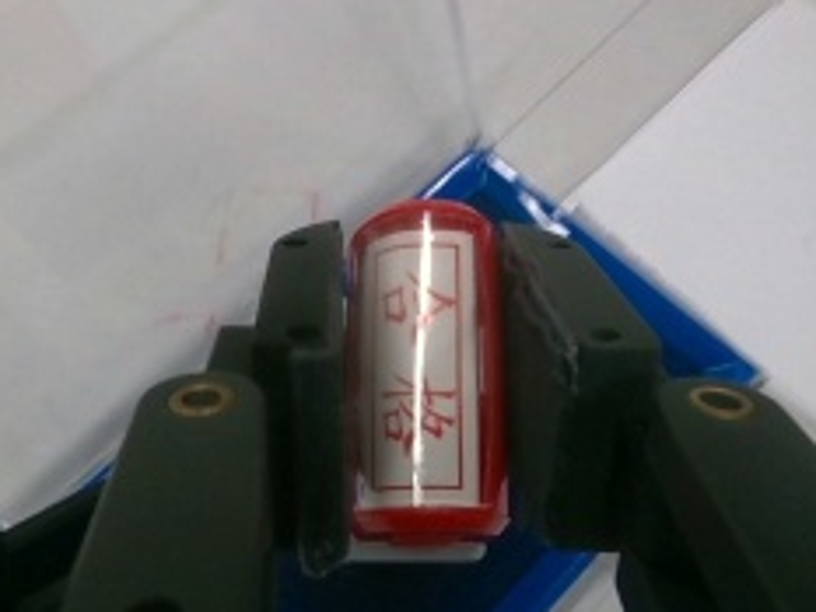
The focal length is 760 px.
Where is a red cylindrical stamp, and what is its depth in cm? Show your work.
Pixel: (425, 445)
Edges: (419, 200), (430, 543)
Size in the image = sqrt((430 - 419)**2 + (543 - 200)**2) = 343 px
Actual size ~ 4.8 cm
Distance = focal length * actual size / size in the image = 760 * 4.8 / 343 = 10.6 cm
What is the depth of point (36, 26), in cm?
21.7
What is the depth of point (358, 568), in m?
0.150
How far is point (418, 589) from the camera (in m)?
0.148
